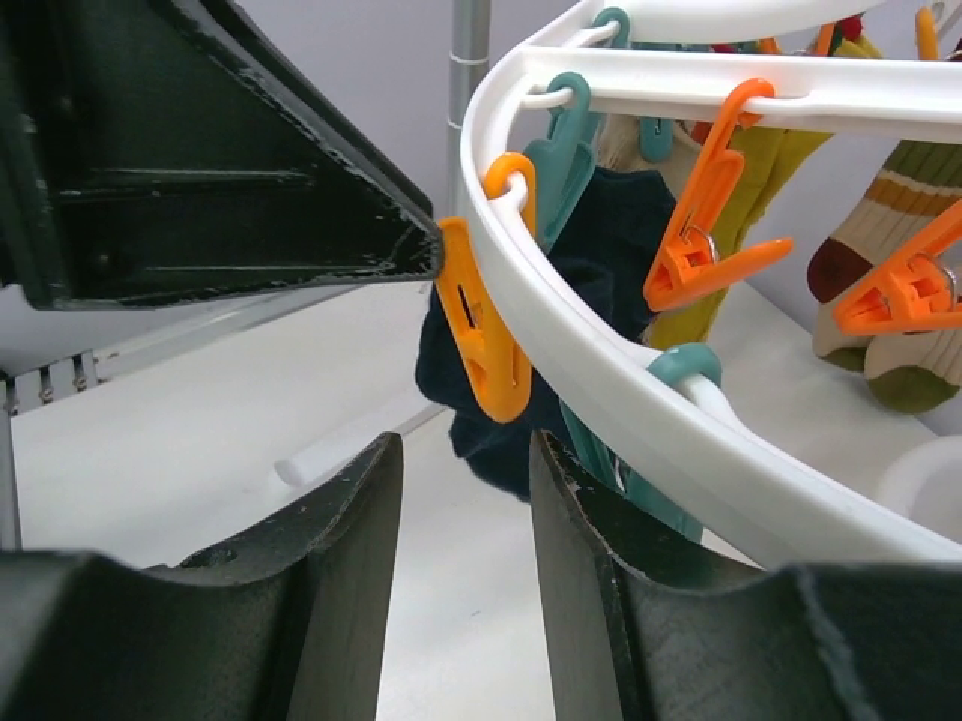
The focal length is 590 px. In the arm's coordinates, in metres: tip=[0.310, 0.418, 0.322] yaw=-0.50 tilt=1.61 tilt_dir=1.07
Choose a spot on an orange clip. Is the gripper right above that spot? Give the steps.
Orange clip: pixel (484, 338)
Going straight down, the gripper lands at: (457, 716)
Gap right in the picture ~ 0.005 m
Gap up in the picture ~ 0.023 m
Picture right, in the arm's axes = (cos(yaw), sin(yaw)) = (cos(-0.50), sin(-0.50)) = (0.878, -0.479)
Picture up, in the arm's axes = (-sin(yaw), cos(yaw)) = (0.479, 0.878)
Move = gap right * picture right + gap up * picture up = 0.005 * (0.878, -0.479) + 0.023 * (0.479, 0.878) = (0.015, 0.018) m
New position = tip + move = (0.310, 0.418) + (0.015, 0.018) = (0.325, 0.436) m
Distance to move = sqrt(0.015**2 + 0.018**2) = 0.023 m
Lined up (within 0.02 m)? 0.023 >= 0.02, so no
